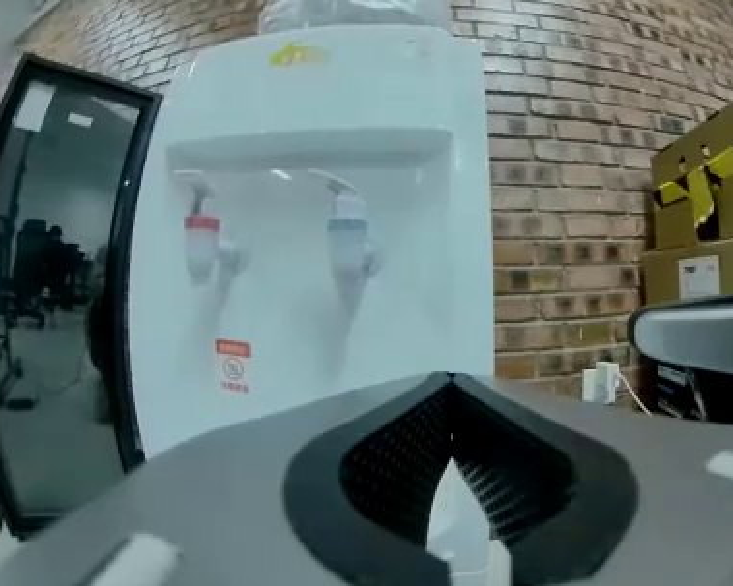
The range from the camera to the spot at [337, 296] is 0.228 m.
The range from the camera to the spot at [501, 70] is 0.525 m.
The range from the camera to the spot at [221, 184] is 0.245 m.
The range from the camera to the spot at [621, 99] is 0.455 m.
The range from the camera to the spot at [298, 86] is 0.192 m.
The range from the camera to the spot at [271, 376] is 0.242 m.
